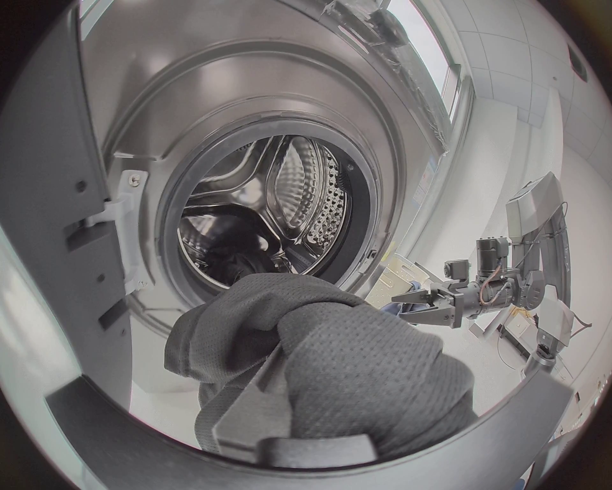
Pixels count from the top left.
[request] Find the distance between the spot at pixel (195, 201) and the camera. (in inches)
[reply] 14.6
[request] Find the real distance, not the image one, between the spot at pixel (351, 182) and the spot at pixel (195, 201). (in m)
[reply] 0.378
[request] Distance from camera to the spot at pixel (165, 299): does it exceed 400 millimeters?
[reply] no
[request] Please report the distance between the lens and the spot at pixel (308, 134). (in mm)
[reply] 149
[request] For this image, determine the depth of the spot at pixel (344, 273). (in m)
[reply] 0.317
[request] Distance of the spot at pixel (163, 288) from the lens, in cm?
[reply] 15.2
